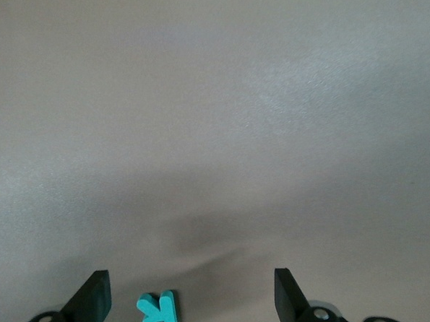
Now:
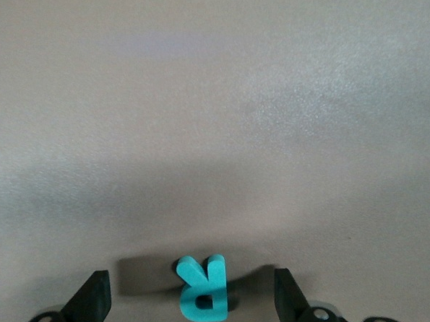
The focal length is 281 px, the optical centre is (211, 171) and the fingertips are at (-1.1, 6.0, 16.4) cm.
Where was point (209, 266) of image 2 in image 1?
[161, 300]
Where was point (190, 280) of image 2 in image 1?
[147, 312]
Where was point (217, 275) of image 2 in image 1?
[166, 307]
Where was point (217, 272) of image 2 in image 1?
[166, 304]
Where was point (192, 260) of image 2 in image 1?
[148, 297]
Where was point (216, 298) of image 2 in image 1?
out of view
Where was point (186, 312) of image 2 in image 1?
out of view
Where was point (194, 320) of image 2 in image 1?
out of view
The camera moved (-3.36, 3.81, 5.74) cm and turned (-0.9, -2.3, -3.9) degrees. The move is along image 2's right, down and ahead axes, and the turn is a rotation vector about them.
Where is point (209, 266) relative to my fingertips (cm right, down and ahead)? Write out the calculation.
Match in image 1: (161, 300)
Lens distortion: small
Corrected for the turn = (161, 300) rotated by (0.9, 2.3, 3.9) degrees = (164, 291)
Parallax in x = 164 - 209 = -45 px
Pixels from centre = 164 - 211 = -47 px
Depth = (focal length * move right - pixels from centre * move ahead) / parallax = (281 * (-3.36) - (-47) * 5.74) / (-45) = (-944.16 - (-269.78)) / (-45) = -674.38 / (-45) = 15.0 cm
Right of the camera = (x - centre x) * depth / focal length = (209 - 211) * 15.0 / 281 = -0.1 cm
Down from the camera = (y - centre y) * depth / focal length = (266 - 171) * 15.0 / 281 = 5.1 cm
From the fingertips = (right, down, depth) - fingertips = (-0.1, 5.1, 15.0) - (-1.1, 6.0, 16.4) = (1.0, -0.9, -1.4) cm
If I closed now, would that point be between the fingertips? maybe
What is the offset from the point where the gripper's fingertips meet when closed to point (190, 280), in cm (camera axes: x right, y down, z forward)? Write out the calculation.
Match in image 1: (147, 312)
Lens distortion: small
Corrected for the turn = (147, 312) rotated by (0.9, 2.3, 3.9) degrees = (150, 301)
Parallax in x = 150 - 190 = -40 px
Pixels from centre = 150 - 211 = -61 px
Depth = (focal length * move right - pixels from centre * move ahead) / parallax = (281 * (-3.36) - (-61) * 5.74) / (-40) = (-944.16 - (-350.14)) / (-40) = -594.02 / (-40) = 14.9 cm
Right of the camera = (x - centre x) * depth / focal length = (190 - 211) * 14.9 / 281 = -1.1 cm
Down from the camera = (y - centre y) * depth / focal length = (280 - 171) * 14.9 / 281 = 5.8 cm
From the fingertips = (right, down, depth) - fingertips = (-1.1, 5.8, 14.9) - (-1.1, 6.0, 16.4) = (0.0, -0.2, -1.5) cm
If I closed now, would that point be between the fingertips? yes
